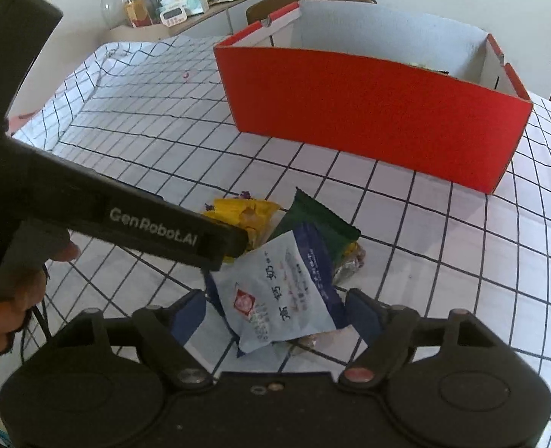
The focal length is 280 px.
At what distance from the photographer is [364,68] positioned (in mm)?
179

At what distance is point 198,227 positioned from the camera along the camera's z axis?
0.123 meters

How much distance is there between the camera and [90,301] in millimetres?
213

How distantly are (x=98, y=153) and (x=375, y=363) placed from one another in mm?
435

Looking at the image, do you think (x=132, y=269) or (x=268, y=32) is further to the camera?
(x=268, y=32)

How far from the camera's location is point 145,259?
0.230 metres

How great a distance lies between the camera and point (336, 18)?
31.9cm

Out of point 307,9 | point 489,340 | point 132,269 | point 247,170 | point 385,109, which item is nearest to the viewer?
point 489,340

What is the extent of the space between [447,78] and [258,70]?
0.157 meters

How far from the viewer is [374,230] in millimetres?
214

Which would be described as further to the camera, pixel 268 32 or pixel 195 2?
pixel 195 2

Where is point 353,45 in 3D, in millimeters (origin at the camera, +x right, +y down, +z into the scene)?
(112, -260, 341)

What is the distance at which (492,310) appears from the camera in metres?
0.157

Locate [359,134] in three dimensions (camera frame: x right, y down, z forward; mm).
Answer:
(76, -81, 239)

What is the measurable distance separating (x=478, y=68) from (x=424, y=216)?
265 millimetres

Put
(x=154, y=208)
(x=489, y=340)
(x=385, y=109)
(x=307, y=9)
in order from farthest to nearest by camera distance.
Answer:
(x=307, y=9) > (x=385, y=109) > (x=154, y=208) > (x=489, y=340)

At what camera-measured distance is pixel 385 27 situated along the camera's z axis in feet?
0.982

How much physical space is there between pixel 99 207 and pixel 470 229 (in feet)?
0.830

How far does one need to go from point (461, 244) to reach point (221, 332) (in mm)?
197

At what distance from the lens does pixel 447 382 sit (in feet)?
0.155

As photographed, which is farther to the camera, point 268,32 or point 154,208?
point 268,32

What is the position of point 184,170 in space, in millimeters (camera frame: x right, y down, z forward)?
(-97, -57, 289)

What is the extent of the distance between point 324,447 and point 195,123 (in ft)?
1.202
